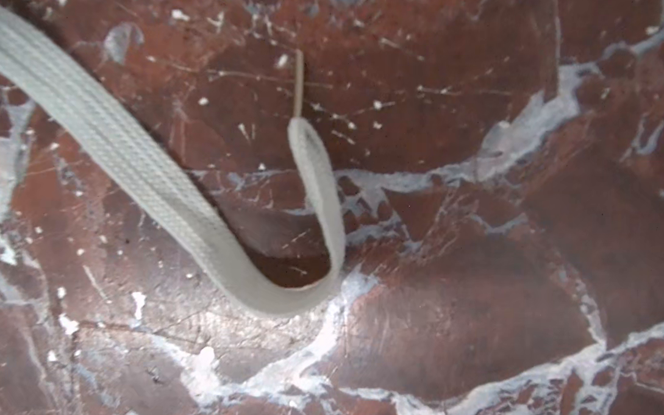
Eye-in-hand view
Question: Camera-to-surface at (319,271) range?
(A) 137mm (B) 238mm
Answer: A

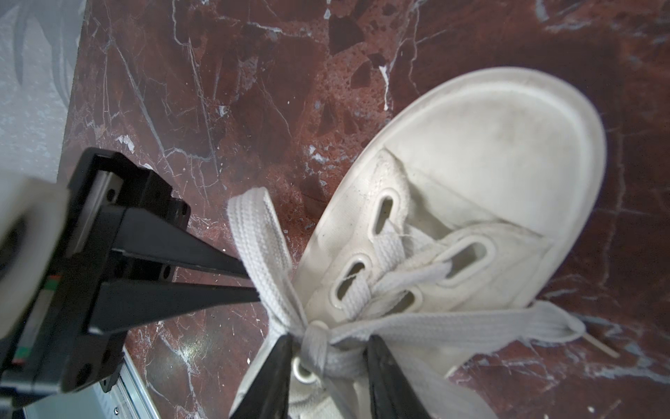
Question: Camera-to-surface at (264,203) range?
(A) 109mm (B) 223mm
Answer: A

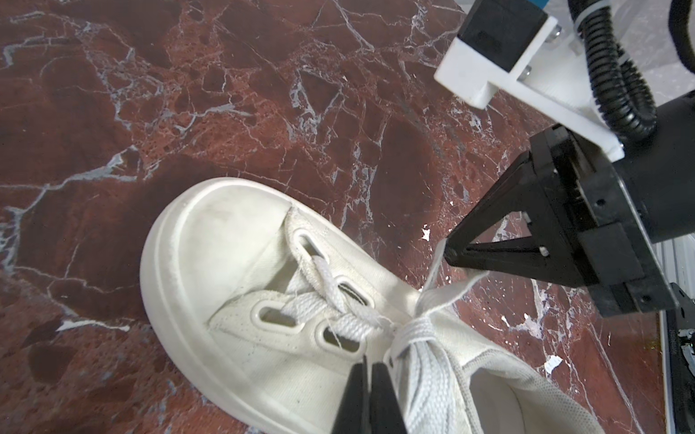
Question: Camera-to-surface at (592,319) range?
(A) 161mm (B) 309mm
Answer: B

